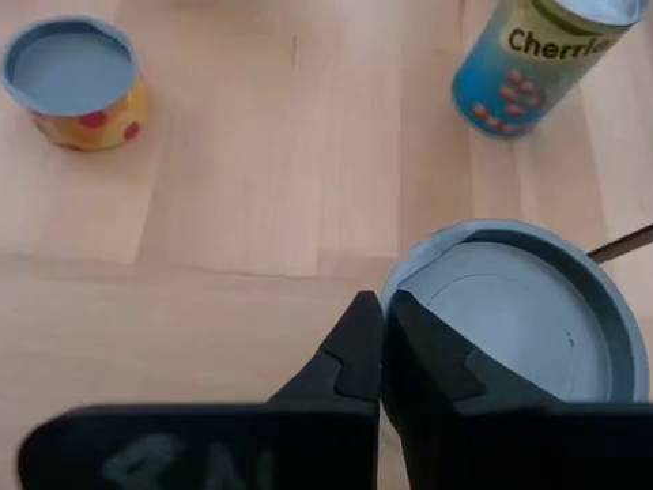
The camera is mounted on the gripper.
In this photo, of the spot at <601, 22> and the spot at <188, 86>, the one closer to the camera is the spot at <601, 22>.
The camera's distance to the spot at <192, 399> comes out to 0.165 m.
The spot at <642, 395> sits 0.107 m from the camera.
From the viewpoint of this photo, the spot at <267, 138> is 0.268 m away.
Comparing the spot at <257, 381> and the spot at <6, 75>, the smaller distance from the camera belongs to the spot at <257, 381>.
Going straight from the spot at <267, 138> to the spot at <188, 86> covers 0.059 m.
